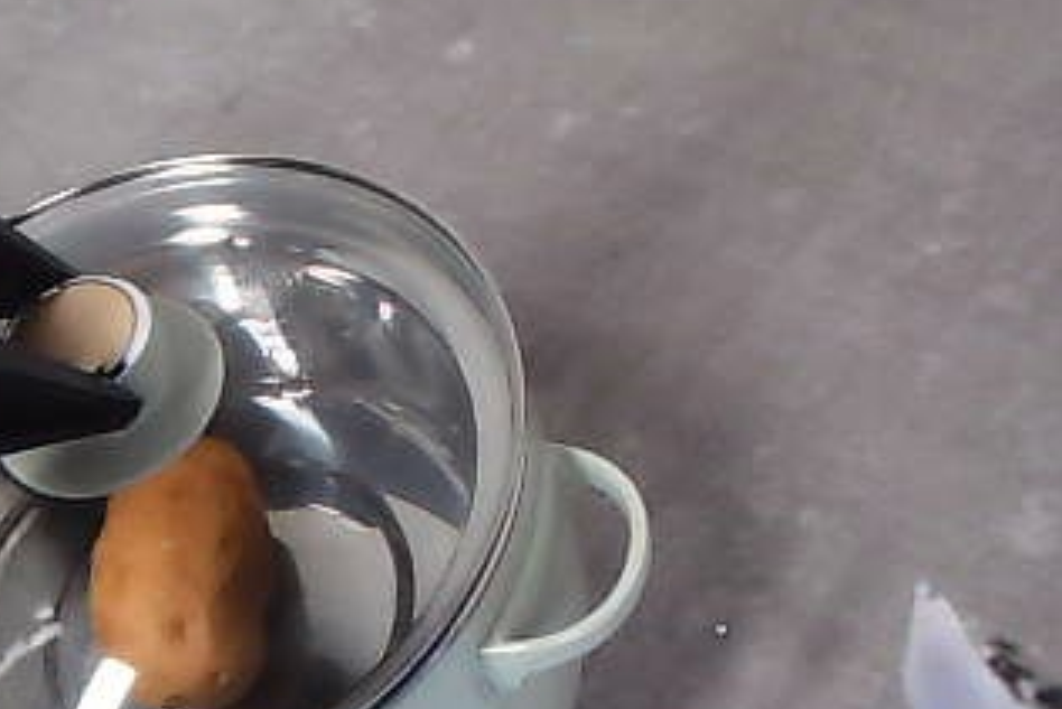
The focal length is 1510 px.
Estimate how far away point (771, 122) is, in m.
0.681
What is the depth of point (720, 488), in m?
0.568
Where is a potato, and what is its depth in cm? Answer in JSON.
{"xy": [183, 572], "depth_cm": 47.0}
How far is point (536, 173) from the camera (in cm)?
69.3
